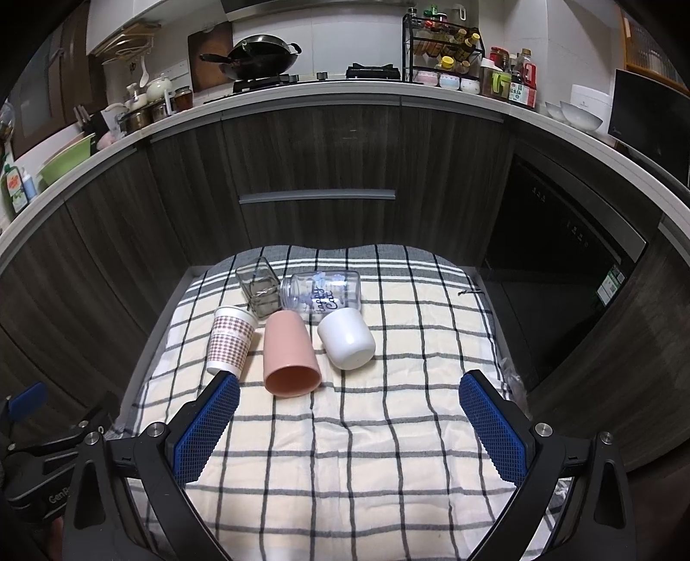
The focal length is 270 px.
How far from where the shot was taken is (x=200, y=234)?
102.7 cm

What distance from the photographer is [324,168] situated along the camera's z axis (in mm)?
832

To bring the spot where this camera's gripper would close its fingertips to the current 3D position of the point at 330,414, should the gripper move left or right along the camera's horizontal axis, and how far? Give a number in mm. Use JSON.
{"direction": "left", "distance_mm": 25}

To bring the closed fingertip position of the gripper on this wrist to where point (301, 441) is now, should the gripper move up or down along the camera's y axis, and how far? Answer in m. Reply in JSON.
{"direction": "down", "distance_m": 0.144}

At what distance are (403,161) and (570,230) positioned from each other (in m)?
0.569

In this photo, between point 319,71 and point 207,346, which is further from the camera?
point 319,71

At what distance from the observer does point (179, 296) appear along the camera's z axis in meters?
1.100

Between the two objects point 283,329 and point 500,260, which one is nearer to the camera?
point 283,329

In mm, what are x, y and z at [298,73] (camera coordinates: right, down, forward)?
(-249, -1108, 953)

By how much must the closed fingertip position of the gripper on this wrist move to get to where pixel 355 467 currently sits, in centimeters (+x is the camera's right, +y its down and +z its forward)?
(0.7, 16.8, 14.2)

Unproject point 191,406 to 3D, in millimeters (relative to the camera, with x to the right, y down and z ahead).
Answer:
(-57, 39, 78)

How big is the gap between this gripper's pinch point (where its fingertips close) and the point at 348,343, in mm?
207

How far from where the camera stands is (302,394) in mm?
341

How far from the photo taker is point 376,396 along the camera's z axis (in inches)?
13.39

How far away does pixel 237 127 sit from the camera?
702 millimetres

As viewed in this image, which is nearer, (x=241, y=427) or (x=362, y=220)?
(x=241, y=427)

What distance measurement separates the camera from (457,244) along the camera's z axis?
1.022m

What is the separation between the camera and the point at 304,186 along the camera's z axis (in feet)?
2.886

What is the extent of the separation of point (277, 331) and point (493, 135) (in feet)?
2.936

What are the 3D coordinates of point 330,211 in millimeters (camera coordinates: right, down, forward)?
(-69, -317, 952)

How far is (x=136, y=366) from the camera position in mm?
770

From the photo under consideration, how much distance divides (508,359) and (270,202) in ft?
3.407

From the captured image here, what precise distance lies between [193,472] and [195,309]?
0.462m

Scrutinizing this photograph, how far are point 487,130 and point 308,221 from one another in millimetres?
743

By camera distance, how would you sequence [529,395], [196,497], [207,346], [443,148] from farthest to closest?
[443,148] → [529,395] → [207,346] → [196,497]

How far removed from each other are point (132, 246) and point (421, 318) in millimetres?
1021

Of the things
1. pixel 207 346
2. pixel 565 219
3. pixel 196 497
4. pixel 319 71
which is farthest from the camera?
pixel 319 71
